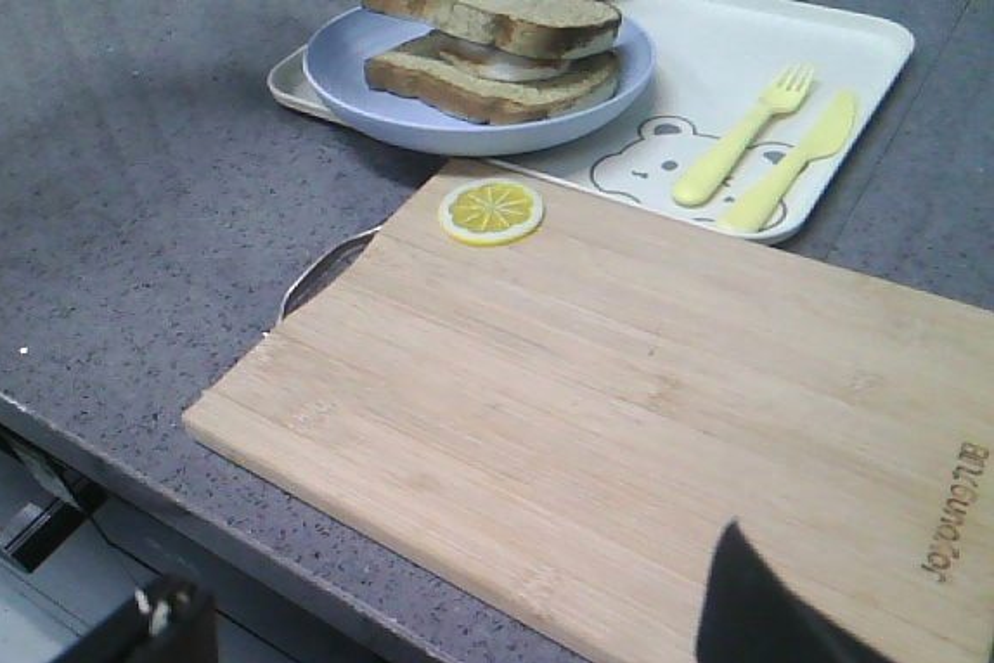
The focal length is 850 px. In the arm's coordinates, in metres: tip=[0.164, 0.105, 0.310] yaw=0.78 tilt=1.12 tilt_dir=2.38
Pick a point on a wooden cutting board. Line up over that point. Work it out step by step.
Wooden cutting board: at (546, 414)
Spot straight below the gripper: below the image
Offset right in the image ≈ 0.031 m
Offset up in the image ≈ 0.197 m
Image right, in the arm's axes = (cos(yaw), sin(yaw)) = (cos(0.78), sin(0.78)) = (0.711, 0.703)
Image up, in the arm's axes = (-sin(yaw), cos(yaw)) = (-0.703, 0.711)
Move = offset right · image right + offset up · image up = 0.031 · (0.711, 0.703) + 0.197 · (-0.703, 0.711) = (-0.116, 0.162) m
New position = tip + move = (0.164, 0.105) + (-0.116, 0.162) = (0.048, 0.267) m
Distance to move = √((-0.116)² + 0.162²) = 0.199 m
Already lined up (within 0.02 m)? 0.199 ≥ 0.02, so no
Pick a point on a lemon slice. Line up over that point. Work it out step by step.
Lemon slice: at (487, 212)
Spot straight below the gripper: below the image
Offset right in the image ≈ 0.012 m
Offset up in the image ≈ 0.342 m
Image right, in the arm's axes = (cos(yaw), sin(yaw)) = (cos(0.78), sin(0.78)) = (0.711, 0.703)
Image up, in the arm's axes = (-sin(yaw), cos(yaw)) = (-0.703, 0.711)
Move = offset right · image right + offset up · image up = 0.012 · (0.711, 0.703) + 0.342 · (-0.703, 0.711) = (-0.232, 0.252) m
New position = tip + move = (0.164, 0.105) + (-0.232, 0.252) = (-0.068, 0.357) m
Distance to move = √((-0.232)² + 0.252²) = 0.343 m
Already lined up (within 0.02 m)? 0.343 ≥ 0.02, so no
